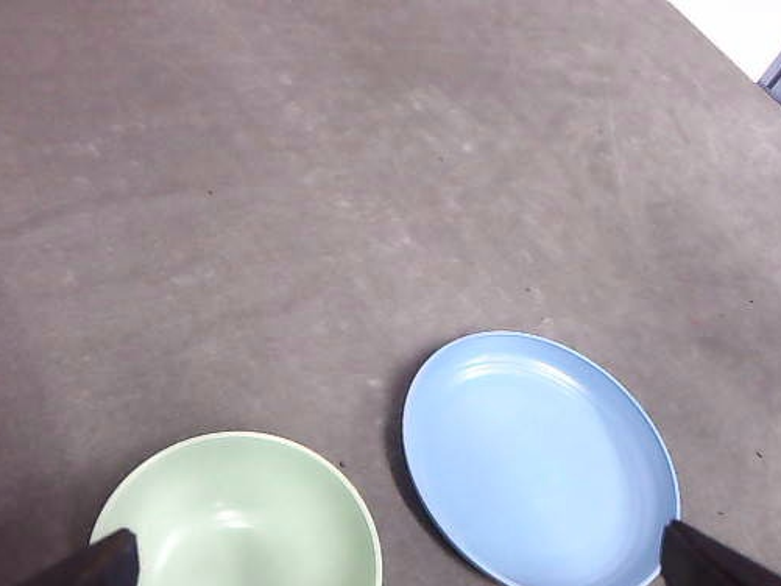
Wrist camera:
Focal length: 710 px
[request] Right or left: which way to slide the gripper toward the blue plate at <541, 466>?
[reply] Right, no doubt.
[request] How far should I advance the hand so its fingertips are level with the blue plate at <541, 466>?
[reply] 13 inches forward.
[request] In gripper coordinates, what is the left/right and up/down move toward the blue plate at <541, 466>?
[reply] It's 4 inches right and 6 inches down.
